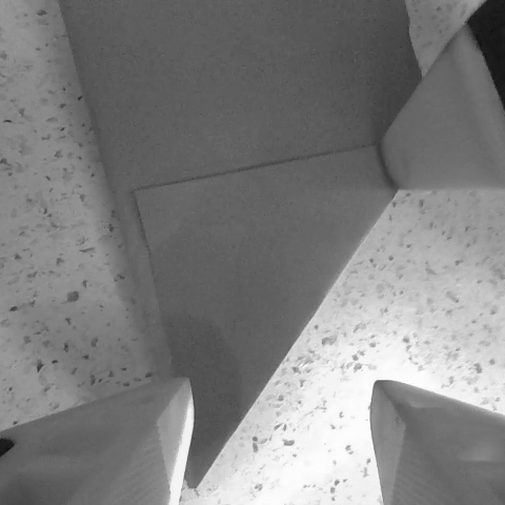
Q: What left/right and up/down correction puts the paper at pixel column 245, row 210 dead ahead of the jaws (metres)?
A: left by 0.011 m; up by 0.027 m
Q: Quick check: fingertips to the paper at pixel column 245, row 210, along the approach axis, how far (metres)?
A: roughly 0.050 m
